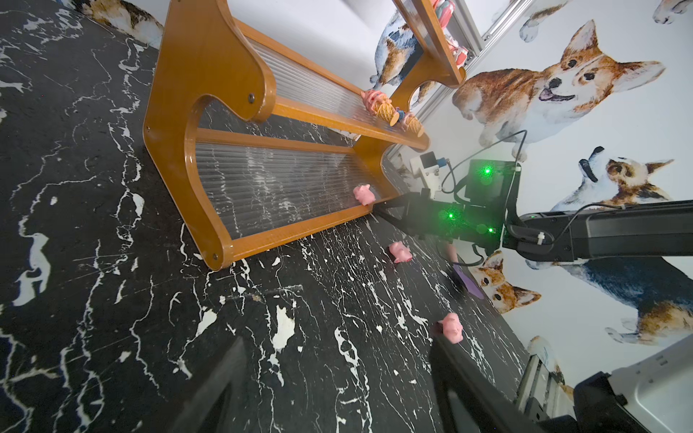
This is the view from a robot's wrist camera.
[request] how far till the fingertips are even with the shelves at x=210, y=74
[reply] In the gripper's forward direction, the gap from the tips to the shelves at x=210, y=74 measures 15.5 cm.
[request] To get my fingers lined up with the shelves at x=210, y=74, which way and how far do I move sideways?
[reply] To line the gripper up with the shelves at x=210, y=74, it needs to move 10.2 cm left.
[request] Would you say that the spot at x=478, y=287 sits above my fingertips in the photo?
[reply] Yes.
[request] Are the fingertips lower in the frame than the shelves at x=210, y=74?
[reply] Yes.
